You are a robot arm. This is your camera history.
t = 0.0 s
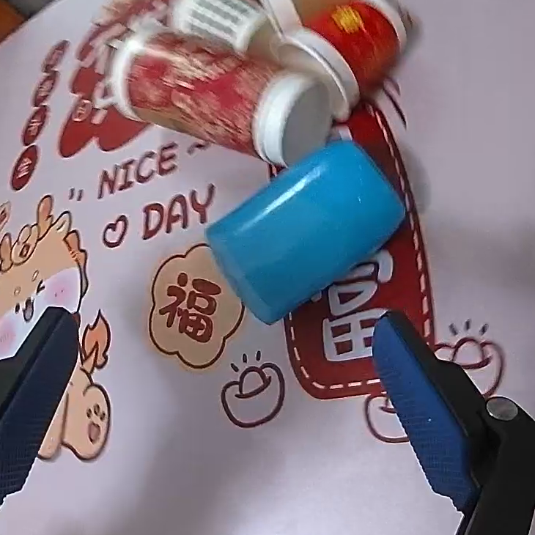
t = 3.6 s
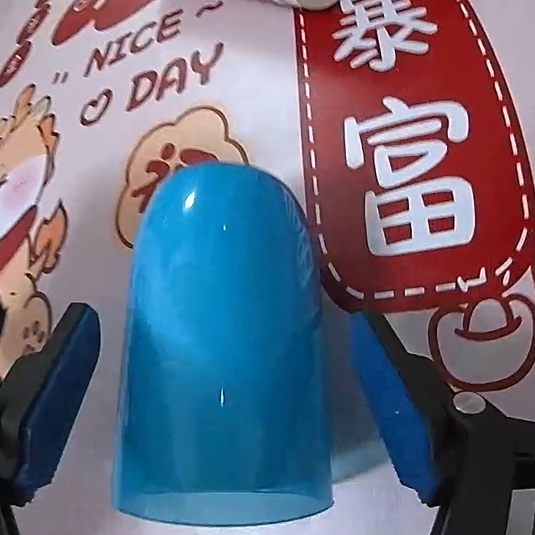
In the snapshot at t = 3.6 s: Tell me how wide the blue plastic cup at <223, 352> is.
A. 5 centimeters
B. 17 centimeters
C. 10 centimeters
A
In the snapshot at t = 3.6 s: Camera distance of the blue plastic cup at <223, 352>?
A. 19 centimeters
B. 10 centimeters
B
